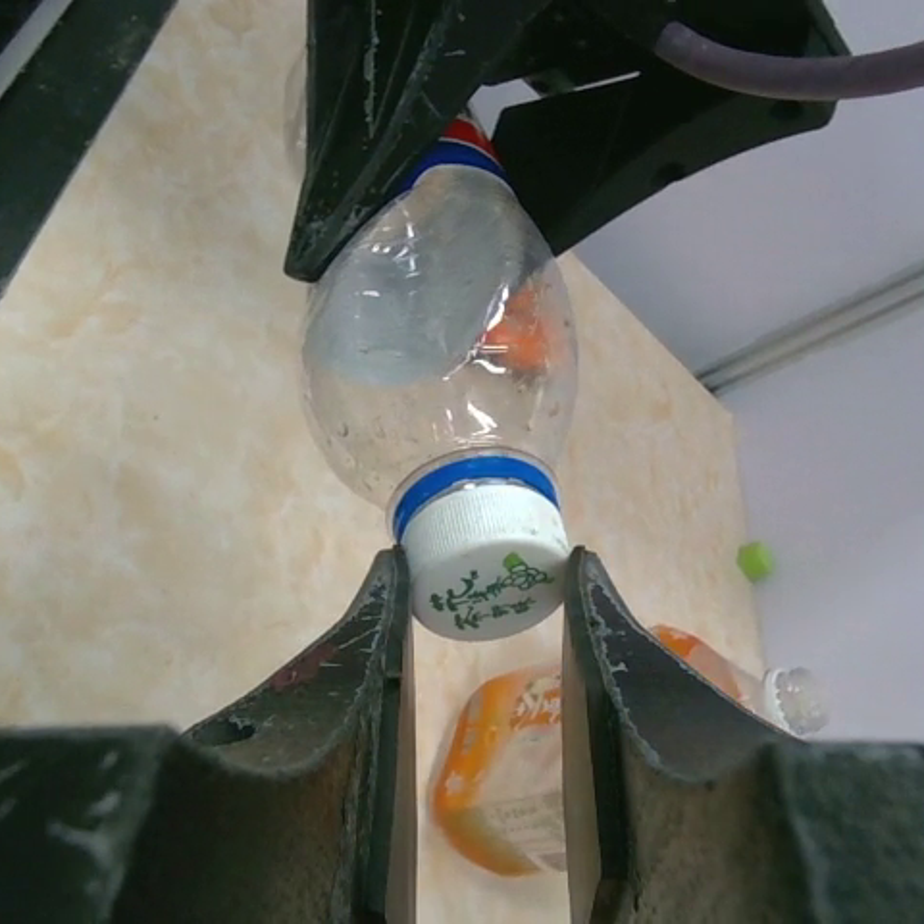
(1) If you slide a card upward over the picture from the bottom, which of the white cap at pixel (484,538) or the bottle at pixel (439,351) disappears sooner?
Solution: The white cap
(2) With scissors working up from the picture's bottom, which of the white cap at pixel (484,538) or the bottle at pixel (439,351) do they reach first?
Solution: The white cap
